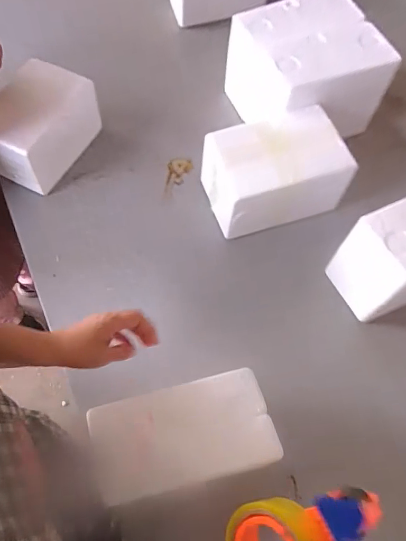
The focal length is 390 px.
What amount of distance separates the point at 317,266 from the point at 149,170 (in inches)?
15.85

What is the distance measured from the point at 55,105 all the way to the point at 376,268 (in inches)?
26.28

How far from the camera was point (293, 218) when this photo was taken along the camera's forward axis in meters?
0.801

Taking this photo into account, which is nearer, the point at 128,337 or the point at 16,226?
the point at 128,337

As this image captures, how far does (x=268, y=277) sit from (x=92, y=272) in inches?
13.19

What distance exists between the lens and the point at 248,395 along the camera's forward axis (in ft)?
1.571

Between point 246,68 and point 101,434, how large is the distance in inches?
30.75

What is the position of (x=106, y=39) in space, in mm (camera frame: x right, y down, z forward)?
(-320, -704, 1312)

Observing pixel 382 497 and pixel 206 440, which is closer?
pixel 206 440

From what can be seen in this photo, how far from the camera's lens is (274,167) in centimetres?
70.2

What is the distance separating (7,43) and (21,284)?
81.6cm

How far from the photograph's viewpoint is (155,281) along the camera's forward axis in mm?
759

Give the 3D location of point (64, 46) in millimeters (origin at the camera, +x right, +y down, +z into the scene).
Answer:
(-456, -695, 1309)

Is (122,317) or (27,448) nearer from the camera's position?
(27,448)

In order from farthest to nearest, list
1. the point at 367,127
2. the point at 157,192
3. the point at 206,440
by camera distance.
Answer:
1. the point at 367,127
2. the point at 157,192
3. the point at 206,440

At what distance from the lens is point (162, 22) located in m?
1.212

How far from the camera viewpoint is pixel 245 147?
2.385 feet

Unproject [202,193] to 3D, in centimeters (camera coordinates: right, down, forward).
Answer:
(-1.2, -14.7, 83.0)

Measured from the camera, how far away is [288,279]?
2.450 feet

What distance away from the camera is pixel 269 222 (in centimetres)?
78.1

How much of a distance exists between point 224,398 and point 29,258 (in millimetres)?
481

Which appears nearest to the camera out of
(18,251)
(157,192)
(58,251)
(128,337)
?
(128,337)

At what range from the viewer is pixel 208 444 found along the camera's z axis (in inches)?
18.34
